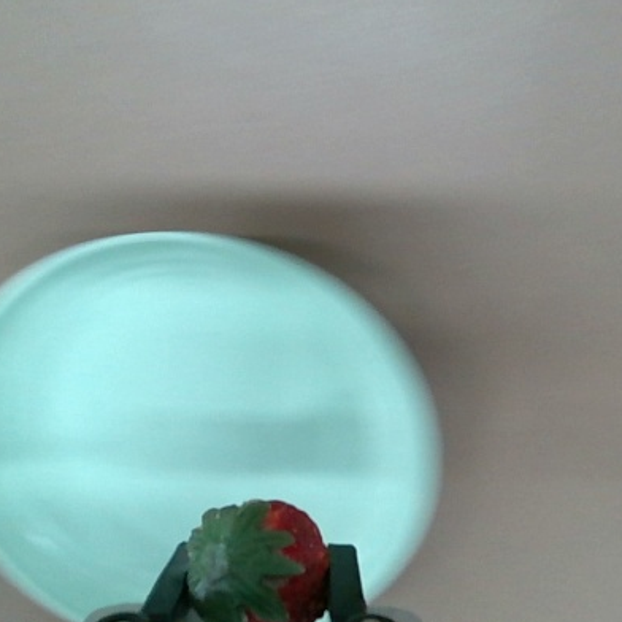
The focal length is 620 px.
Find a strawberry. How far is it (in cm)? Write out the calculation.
Position in the image: (256, 552)
Endpoints: (188, 574), (327, 574)
Size in pixels = 327 − 188 = 139 px
True size ≈ 3.1 cm
Distance = focal length × true size / size in pixels = 620 × 3.1 / 139 = 13.8 cm
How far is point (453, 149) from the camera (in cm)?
22.6
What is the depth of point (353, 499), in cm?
27.2
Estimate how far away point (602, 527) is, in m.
0.286
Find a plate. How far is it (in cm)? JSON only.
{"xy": [154, 378], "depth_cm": 26.0}
